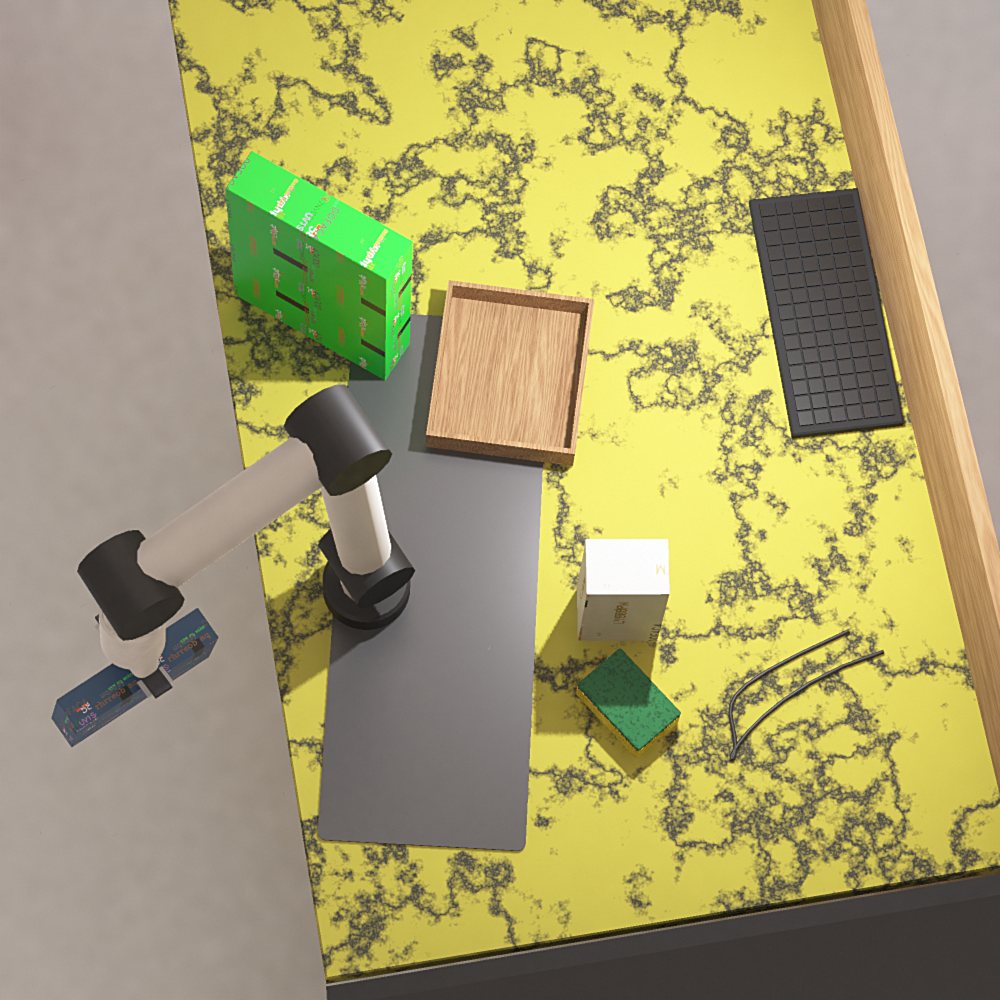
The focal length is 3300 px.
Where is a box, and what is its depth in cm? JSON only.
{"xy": [319, 265], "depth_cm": 359.9}
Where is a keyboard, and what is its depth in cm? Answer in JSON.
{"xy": [825, 313], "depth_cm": 382.5}
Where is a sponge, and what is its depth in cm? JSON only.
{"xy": [628, 702], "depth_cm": 363.3}
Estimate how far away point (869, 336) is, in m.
3.817
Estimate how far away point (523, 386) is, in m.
3.790
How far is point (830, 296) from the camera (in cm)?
383.3
